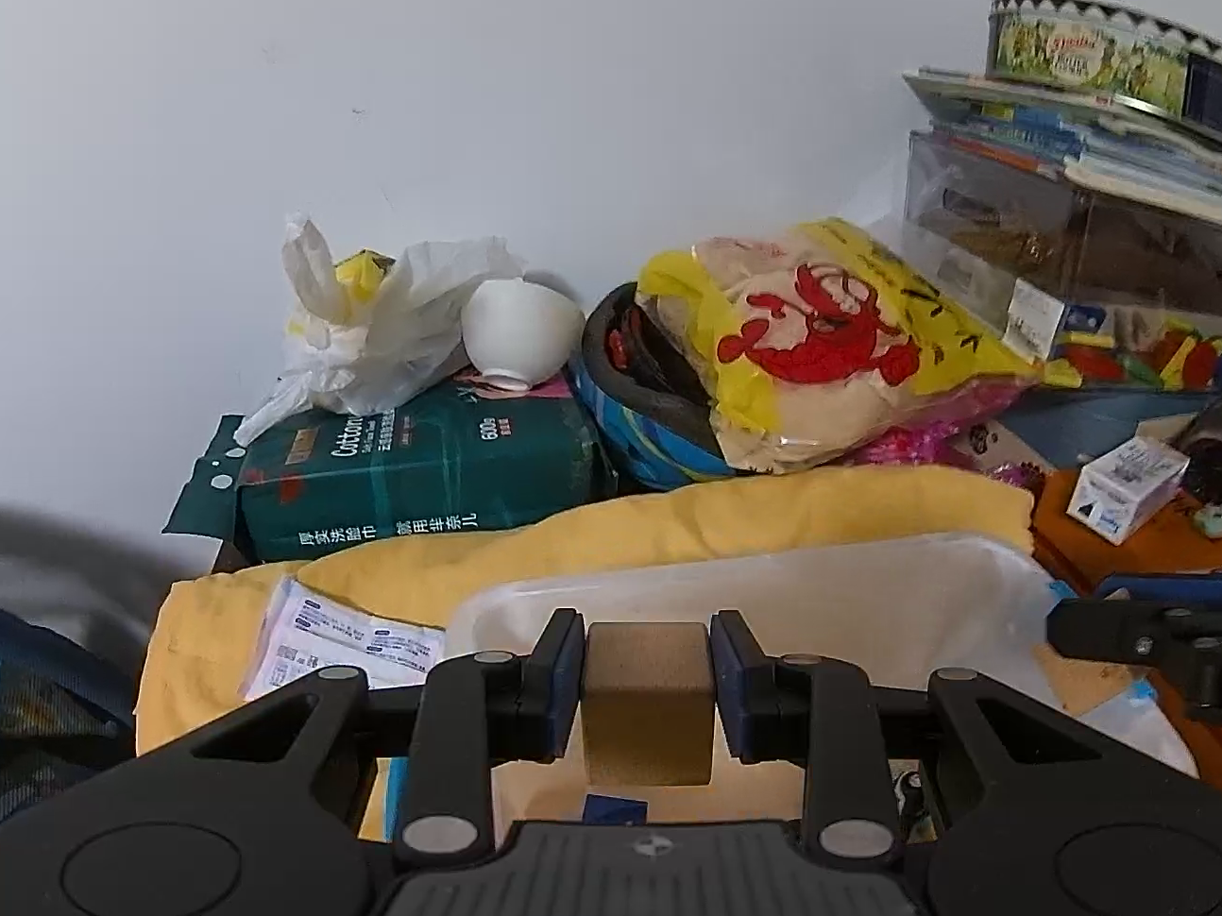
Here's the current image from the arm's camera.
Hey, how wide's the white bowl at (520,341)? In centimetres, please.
9
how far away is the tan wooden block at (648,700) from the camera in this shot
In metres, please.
0.12
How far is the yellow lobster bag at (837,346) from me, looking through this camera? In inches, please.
17
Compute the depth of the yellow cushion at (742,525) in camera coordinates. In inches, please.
19
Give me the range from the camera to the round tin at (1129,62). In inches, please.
13
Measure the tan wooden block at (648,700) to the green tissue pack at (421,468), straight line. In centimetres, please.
38
